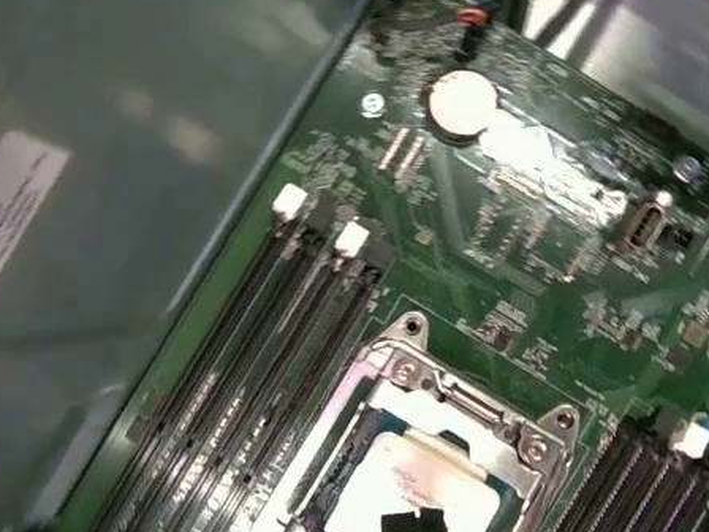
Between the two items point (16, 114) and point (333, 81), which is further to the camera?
point (333, 81)

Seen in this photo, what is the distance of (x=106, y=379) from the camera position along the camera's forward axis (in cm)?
17.1

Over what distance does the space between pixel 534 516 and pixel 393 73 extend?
14.4 centimetres

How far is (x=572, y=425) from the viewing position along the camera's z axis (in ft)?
0.63

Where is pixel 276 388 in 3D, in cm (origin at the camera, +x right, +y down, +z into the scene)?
(-2.4, 3.8, 19.2)

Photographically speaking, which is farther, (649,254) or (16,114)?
(649,254)

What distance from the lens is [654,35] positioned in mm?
211

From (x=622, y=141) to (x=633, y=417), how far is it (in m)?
0.09

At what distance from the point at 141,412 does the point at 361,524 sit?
0.247 feet

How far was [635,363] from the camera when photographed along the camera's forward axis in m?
0.19

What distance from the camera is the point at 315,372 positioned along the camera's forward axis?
192mm

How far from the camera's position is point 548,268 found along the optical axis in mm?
194

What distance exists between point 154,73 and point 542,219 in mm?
130

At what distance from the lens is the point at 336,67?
19.8cm

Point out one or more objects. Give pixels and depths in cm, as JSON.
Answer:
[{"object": "cpu", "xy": [421, 477], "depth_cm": 18.4}, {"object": "motherboard socket", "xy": [548, 436], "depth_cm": 18.7}, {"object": "round coin battery", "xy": [459, 102], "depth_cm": 19.1}]

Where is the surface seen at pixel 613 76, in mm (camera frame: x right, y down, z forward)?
(88, -64, 211)

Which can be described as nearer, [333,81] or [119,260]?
[119,260]

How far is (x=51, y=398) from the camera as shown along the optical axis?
14.3cm
